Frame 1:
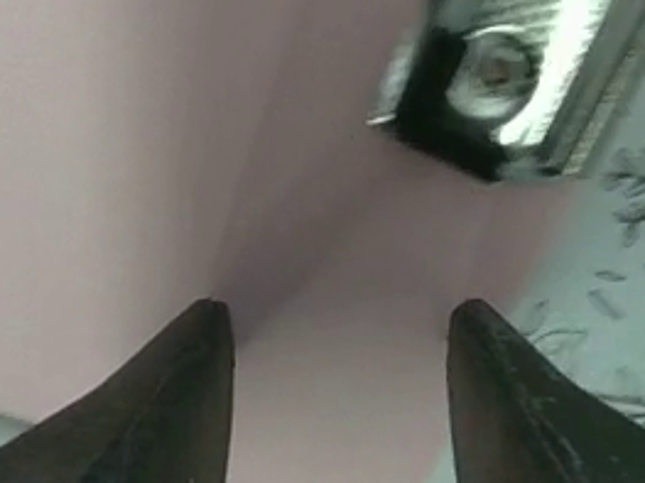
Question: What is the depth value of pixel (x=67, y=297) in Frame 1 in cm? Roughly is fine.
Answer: 16 centimeters

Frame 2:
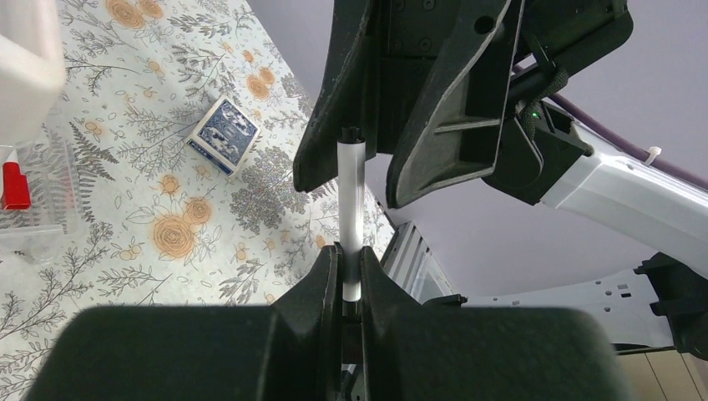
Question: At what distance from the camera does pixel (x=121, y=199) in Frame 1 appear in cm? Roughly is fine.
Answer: 15 centimeters

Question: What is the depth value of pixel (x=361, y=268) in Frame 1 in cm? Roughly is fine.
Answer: 15 centimeters

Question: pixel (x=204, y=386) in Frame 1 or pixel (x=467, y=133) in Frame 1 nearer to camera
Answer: pixel (x=204, y=386) in Frame 1

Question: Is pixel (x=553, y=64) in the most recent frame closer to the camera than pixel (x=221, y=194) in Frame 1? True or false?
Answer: false

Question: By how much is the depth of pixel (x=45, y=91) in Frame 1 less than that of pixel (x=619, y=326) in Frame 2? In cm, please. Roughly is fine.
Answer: 20 centimeters

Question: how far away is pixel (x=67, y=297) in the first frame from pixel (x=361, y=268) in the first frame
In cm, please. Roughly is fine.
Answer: 4 centimeters

